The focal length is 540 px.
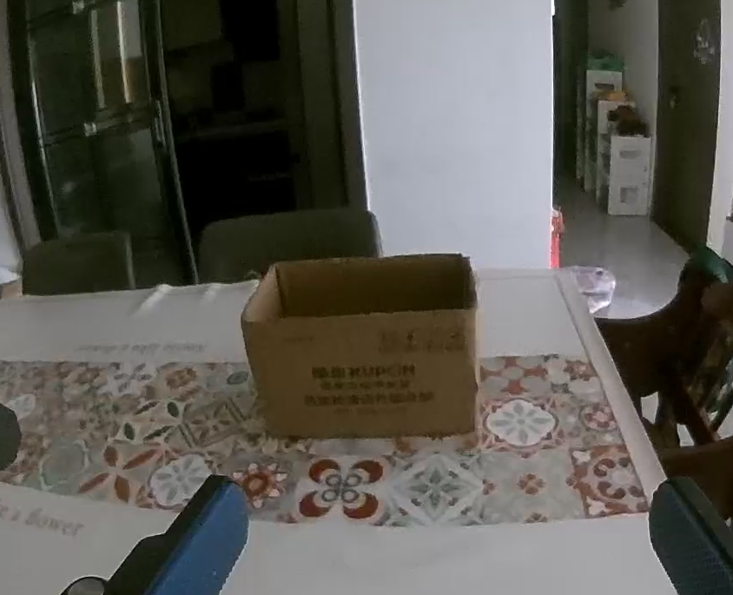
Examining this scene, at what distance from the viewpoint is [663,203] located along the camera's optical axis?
313.8 centimetres

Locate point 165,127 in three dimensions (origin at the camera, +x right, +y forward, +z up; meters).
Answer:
(-0.743, 1.784, 0.613)

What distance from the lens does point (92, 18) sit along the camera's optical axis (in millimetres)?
1657

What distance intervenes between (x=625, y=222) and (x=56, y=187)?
3407mm

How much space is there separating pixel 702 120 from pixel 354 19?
2.19 metres

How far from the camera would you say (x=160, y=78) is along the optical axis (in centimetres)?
171.1

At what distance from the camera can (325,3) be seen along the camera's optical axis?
61.70 inches

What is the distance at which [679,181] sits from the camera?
9.448 ft

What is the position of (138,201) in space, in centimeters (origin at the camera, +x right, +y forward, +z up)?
(-89.8, 194.0, 37.7)

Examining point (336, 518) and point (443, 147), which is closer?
point (336, 518)

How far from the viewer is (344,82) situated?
5.064ft

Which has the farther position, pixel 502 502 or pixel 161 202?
pixel 161 202

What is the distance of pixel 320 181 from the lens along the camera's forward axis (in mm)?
1842

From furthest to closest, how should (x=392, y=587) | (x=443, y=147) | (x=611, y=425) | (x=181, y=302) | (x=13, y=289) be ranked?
(x=13, y=289)
(x=443, y=147)
(x=181, y=302)
(x=611, y=425)
(x=392, y=587)

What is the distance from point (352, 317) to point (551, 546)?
0.27 meters

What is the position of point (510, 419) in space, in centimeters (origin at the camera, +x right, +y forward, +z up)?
(15.5, 55.8, -13.4)

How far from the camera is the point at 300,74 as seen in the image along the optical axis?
174.7 centimetres

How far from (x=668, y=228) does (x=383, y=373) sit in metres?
3.29

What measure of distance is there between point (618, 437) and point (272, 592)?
37.5 cm

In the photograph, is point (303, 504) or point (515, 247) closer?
point (303, 504)

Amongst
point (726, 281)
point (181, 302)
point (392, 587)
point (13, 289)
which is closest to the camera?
point (392, 587)

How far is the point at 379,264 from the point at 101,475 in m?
0.41

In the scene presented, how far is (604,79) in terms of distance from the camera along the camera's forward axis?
3647 mm
